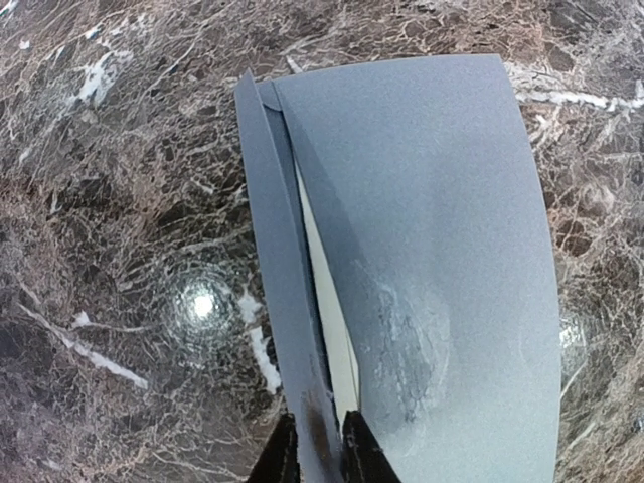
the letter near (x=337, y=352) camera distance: 4.5 inches
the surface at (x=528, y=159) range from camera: 4.6 inches
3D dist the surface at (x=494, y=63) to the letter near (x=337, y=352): 5.2 inches
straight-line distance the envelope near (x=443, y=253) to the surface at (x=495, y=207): 1.1 inches
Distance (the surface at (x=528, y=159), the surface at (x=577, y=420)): 4.6 inches
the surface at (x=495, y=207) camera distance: 4.5 inches
